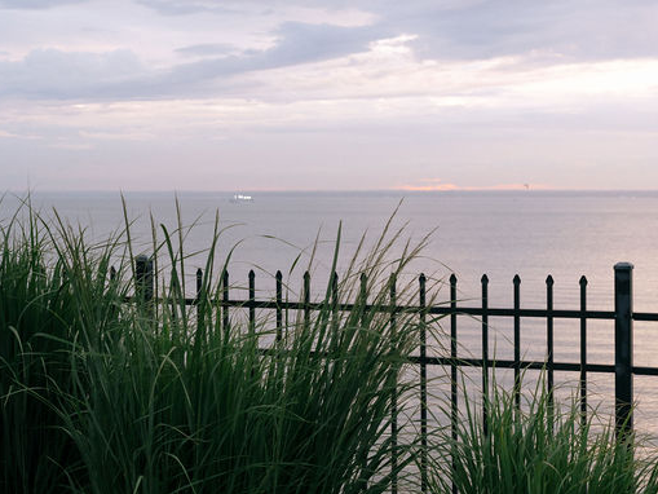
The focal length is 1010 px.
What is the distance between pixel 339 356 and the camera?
12.1 ft

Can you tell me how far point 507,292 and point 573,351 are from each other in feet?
41.9

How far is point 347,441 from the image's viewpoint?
12.1ft

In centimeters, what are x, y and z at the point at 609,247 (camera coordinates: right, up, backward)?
(1956, 5, -7380)

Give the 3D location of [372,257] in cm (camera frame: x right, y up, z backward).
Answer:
(17, -4, -409)

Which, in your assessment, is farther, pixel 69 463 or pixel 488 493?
pixel 69 463

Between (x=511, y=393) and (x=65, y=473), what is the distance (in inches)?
73.4

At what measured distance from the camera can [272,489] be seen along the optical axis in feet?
11.6

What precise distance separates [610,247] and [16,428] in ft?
238

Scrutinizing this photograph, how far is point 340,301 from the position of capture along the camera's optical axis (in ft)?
12.8

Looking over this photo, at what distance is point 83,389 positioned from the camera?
154 inches

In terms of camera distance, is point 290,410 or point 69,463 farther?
point 69,463

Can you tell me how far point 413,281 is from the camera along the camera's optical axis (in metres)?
4.24

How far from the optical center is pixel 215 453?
3.47 metres

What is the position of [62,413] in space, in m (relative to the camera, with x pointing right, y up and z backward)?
(-1.02, -0.64, -3.81)

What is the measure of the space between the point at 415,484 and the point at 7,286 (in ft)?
6.33

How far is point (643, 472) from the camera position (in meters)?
3.66

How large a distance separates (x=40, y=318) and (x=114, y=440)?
3.26 feet

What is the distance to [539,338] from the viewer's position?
867 inches

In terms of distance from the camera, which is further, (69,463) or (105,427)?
(69,463)

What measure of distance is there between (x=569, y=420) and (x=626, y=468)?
0.74 feet
